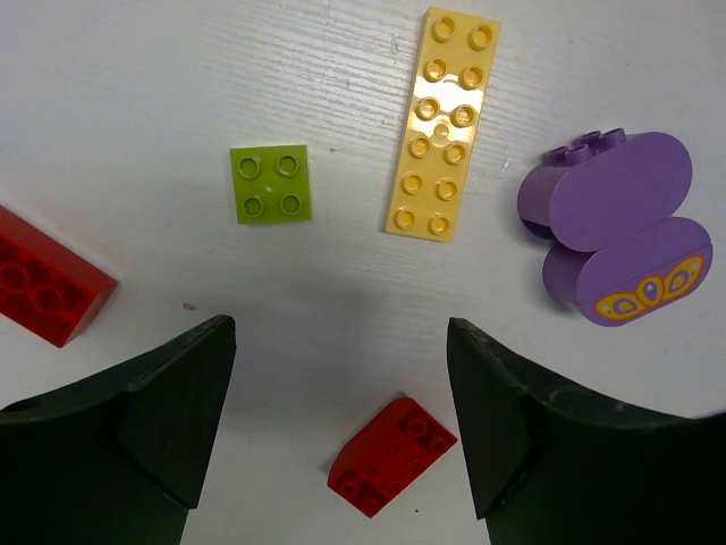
If the box drawn around the small red lego @ x=391, y=455 is expanded until it covers the purple lego @ x=618, y=225 too, which vertical edge of the box stays where it was, the right or left one?
left
If a cloth is pulled across the picture starting from the left edge, which gets covered first: the lime green lego @ x=269, y=183 or the long yellow-orange lego @ x=442, y=123?
the lime green lego
If you walked around to the far side and faced the camera, would the small red lego @ x=391, y=455 be on your left or right relative to the lime green lego @ x=269, y=183?
left
Would shifting the long yellow-orange lego @ x=442, y=123 to the left, in the camera's view, reduce its clearance from the purple lego @ x=618, y=225?
no
